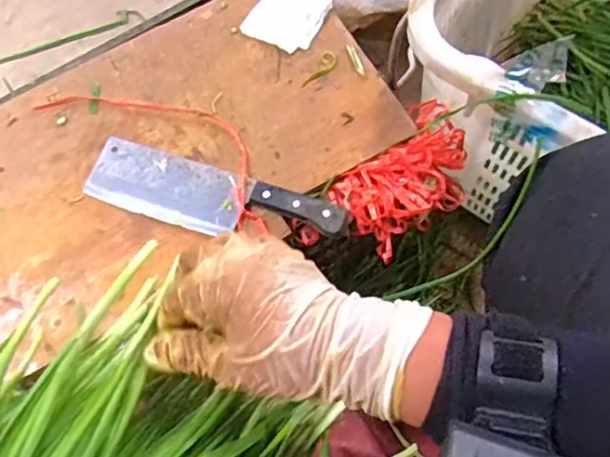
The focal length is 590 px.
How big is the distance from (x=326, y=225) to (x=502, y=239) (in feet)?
0.55

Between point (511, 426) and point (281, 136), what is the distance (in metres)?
0.42

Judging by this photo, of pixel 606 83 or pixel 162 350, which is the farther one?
pixel 606 83

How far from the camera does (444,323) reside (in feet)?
1.02

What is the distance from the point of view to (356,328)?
12.01 inches

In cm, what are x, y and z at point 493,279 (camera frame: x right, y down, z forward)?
(15.3, 4.1, 48.0)

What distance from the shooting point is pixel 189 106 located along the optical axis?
64.4cm

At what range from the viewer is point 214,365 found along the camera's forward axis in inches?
12.48

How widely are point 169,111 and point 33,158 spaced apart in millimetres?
155

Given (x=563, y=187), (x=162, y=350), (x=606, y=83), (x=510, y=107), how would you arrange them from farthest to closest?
(x=606, y=83) > (x=510, y=107) > (x=563, y=187) > (x=162, y=350)

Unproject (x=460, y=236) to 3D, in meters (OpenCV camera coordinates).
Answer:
(0.230, 0.012, 0.872)

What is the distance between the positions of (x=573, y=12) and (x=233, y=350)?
0.90m

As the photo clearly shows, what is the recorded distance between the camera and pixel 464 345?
0.29m

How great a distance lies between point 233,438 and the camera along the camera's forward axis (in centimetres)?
35.0

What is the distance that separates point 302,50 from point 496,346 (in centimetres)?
47.0

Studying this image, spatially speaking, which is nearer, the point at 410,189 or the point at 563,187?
the point at 563,187

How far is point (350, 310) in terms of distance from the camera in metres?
0.32

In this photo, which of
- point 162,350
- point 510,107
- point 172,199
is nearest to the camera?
point 162,350

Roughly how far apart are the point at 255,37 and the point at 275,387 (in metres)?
0.47

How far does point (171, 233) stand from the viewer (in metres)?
0.59

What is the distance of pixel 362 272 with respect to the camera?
2.606 ft

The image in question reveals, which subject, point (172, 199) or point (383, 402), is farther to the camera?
point (172, 199)

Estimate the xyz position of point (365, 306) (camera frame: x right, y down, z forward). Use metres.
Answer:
(0.033, 0.042, 0.321)
